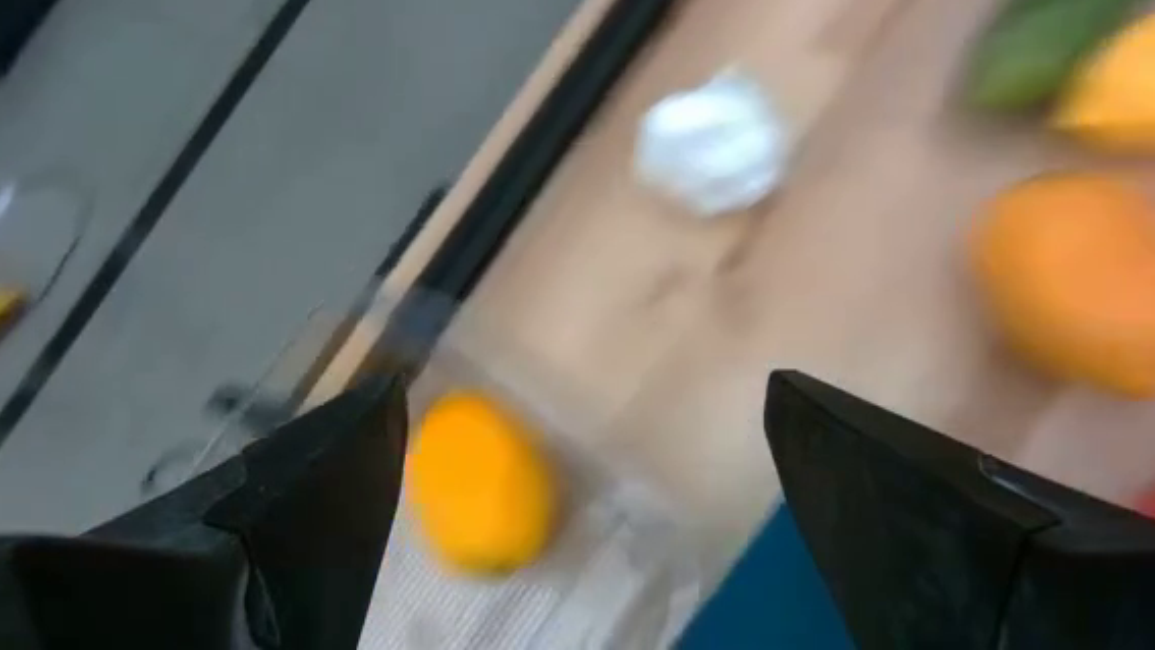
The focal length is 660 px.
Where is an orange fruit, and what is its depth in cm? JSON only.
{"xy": [475, 483], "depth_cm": 24.6}
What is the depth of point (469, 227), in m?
0.330
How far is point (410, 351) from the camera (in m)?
0.323
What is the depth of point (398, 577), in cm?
30.3
